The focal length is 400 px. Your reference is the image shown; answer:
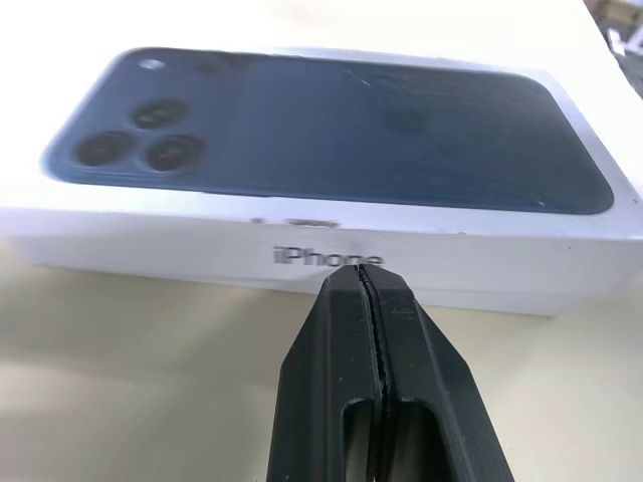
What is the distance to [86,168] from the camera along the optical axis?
0.10 m

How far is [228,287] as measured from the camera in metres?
0.12

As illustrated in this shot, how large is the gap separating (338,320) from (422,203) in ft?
0.13

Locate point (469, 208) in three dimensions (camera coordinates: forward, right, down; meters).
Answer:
(0.096, 0.036, -0.008)

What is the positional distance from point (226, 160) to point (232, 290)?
0.04m

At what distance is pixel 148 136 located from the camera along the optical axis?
109 millimetres

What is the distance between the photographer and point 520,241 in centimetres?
9.4

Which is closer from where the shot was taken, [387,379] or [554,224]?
[387,379]

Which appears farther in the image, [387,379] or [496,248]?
[496,248]

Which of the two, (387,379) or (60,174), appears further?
(60,174)

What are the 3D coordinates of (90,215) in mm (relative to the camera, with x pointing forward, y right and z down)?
(94, -55, -6)

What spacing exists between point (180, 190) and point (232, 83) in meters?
0.05

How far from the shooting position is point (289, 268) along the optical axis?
10.5 cm

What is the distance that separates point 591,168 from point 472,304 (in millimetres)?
52

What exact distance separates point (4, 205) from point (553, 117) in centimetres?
15.8

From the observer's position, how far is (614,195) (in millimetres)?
105

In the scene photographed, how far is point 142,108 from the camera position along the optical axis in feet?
0.38

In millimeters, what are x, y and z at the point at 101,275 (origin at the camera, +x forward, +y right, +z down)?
(123, -69, 11)

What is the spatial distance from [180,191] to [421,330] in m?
0.07

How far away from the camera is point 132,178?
0.10 meters

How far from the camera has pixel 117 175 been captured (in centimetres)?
10.0
